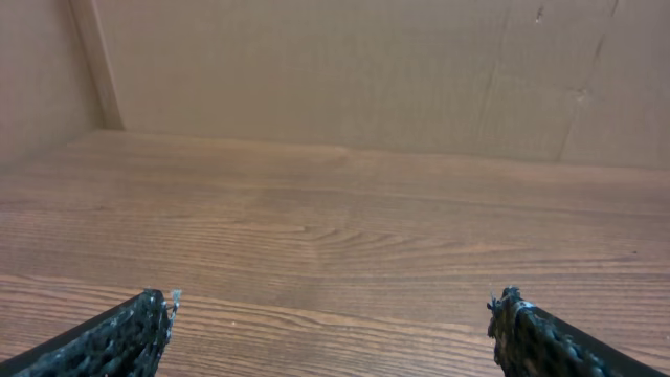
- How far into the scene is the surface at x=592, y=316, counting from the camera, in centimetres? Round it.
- Around 30 cm.
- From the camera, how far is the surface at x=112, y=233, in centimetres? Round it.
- Around 39 cm.
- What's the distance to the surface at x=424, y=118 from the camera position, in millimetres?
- Roughly 587 mm from the viewpoint.
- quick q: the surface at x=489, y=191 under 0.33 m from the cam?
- no
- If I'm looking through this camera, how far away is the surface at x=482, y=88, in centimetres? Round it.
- Roughly 55 cm.
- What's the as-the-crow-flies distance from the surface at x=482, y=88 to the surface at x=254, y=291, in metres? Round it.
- Around 0.47 m.
